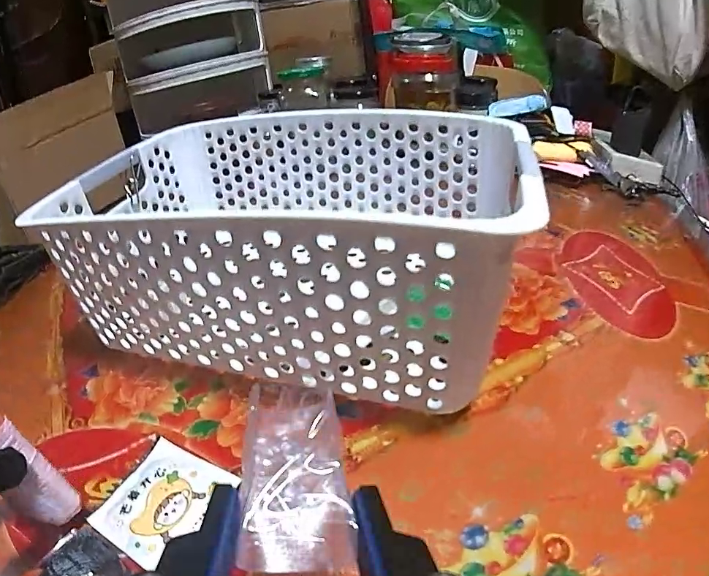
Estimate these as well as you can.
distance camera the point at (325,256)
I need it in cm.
18.0 cm
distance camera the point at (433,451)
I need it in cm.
22.4 cm
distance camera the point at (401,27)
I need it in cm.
94.6 cm
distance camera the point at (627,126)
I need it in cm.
57.4 cm
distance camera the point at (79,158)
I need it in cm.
52.6 cm
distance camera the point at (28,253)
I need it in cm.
44.4 cm
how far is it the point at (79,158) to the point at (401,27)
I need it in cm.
78.1 cm
